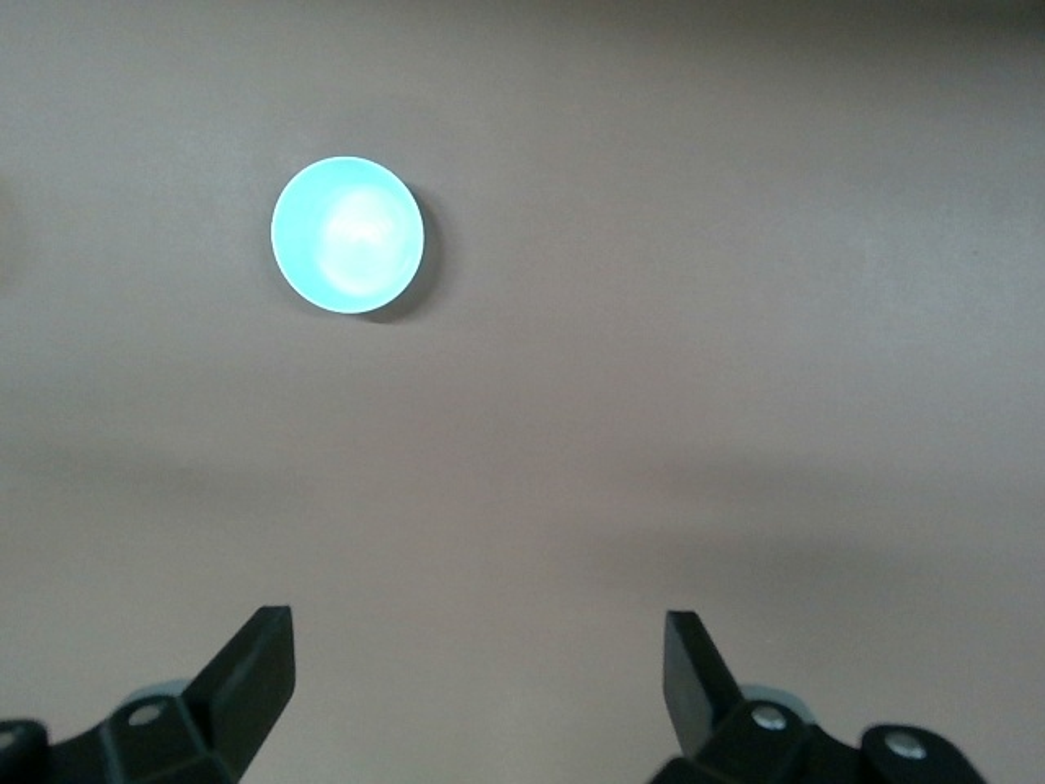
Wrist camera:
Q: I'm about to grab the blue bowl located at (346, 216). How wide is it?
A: Around 11.8 centimetres across.
